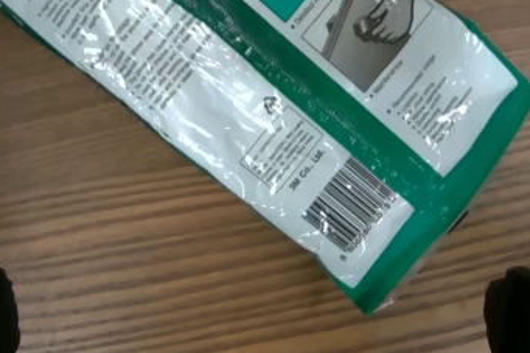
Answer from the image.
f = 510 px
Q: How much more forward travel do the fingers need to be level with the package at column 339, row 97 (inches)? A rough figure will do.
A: Still 5 inches.
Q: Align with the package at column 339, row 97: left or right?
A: My answer: right.
